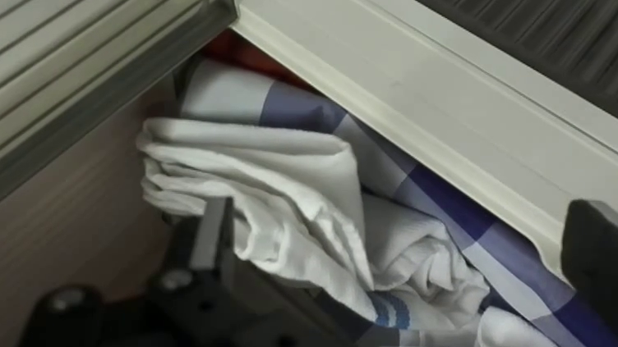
The checked cloth @ (448,203) is at a depth of 283 mm.
In camera coordinates, the folded white cloth @ (266,181) has a depth of 255 mm.
The distance between the camera and the spot at pixel (441,264) comes out to 301 mm.
As for the spot at pixel (2,334) and the spot at pixel (436,27), the farther away is the spot at pixel (2,334).
The vector from the checked cloth @ (448,203) to the folded white cloth @ (266,181) has a length of 88 mm.
The spot at pixel (290,5) lies at roughly 285 mm from the camera.
Of the spot at pixel (598,165) and the spot at pixel (203,316), the one farther from the camera is the spot at pixel (598,165).
The range from the camera to the spot at pixel (396,317) is 282 mm.
